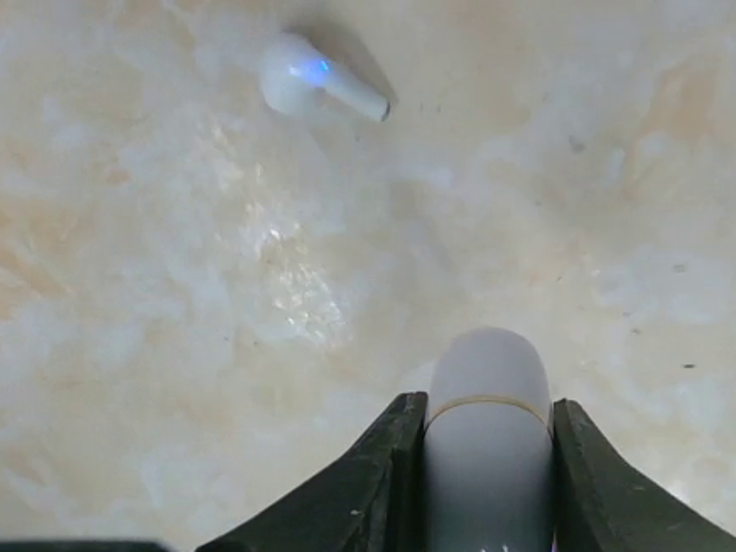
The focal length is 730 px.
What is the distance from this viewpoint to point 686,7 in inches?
6.53

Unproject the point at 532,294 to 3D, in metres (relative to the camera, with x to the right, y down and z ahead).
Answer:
(0.047, 0.005, 0.204)

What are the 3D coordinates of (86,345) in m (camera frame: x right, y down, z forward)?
(-0.085, 0.022, 0.241)

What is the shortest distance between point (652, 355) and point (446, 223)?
0.072m

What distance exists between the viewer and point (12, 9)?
0.658 feet

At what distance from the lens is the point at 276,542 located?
0.257 ft

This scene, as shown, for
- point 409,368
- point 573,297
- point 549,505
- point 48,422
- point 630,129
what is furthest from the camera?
point 48,422

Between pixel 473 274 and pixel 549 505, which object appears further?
pixel 473 274

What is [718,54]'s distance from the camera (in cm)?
16.9

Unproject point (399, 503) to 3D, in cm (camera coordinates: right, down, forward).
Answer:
(0.4, 3.0, 9.6)

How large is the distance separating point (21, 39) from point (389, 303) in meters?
0.115

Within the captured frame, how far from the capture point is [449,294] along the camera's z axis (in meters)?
0.209

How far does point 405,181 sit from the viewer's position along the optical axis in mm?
198

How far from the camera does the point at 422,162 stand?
19.5cm

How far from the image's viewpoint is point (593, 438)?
4.49 inches

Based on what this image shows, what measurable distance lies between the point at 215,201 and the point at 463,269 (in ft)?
0.232

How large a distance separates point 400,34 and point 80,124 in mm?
90

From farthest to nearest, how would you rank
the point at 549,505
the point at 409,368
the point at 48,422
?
the point at 48,422 > the point at 409,368 > the point at 549,505

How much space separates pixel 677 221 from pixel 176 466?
0.180 meters

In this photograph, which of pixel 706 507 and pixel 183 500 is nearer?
pixel 706 507

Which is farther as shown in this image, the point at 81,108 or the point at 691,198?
the point at 81,108

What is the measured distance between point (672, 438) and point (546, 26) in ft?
0.422

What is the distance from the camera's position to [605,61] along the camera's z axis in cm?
17.5
